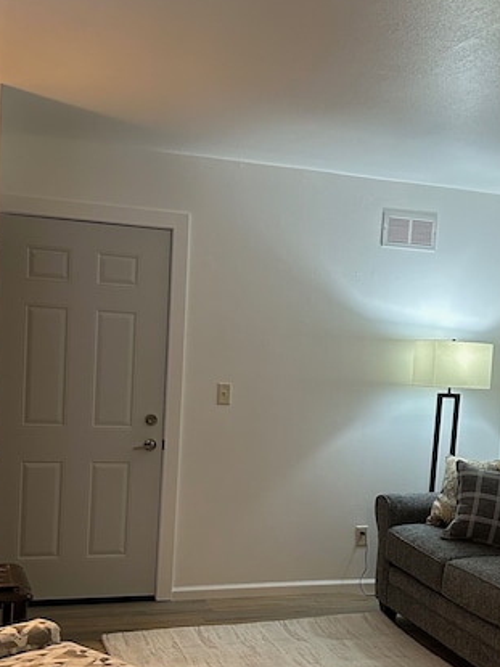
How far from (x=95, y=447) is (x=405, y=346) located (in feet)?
6.11

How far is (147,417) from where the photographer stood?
5.20 meters

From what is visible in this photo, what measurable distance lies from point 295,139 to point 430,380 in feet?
4.93

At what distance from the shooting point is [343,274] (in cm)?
548

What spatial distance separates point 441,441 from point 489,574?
1697 millimetres

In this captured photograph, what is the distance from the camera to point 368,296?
217 inches

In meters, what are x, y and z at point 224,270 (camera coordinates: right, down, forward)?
(-0.14, -0.33, 5.28)

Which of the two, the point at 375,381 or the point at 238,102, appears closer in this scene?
the point at 238,102

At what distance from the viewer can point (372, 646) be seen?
4.52m

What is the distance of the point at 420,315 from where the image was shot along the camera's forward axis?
5.62 m

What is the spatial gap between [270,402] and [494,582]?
1.79m

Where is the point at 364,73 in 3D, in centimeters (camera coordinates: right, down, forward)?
(40, -89, 341)

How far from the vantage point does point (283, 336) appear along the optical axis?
5379 mm

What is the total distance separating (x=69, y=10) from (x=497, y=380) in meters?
3.75

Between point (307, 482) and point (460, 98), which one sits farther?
point (307, 482)

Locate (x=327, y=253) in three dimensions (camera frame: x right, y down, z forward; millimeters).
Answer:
(433, -444, 5444)

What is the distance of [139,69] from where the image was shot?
359 centimetres

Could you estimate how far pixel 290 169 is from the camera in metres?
5.38

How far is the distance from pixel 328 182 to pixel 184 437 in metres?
1.62

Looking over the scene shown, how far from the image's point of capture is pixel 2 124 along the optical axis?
4.75m

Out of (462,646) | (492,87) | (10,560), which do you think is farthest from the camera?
(10,560)

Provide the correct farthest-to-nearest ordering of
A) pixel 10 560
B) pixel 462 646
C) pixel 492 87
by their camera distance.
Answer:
pixel 10 560
pixel 462 646
pixel 492 87

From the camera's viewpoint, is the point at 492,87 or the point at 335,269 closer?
the point at 492,87
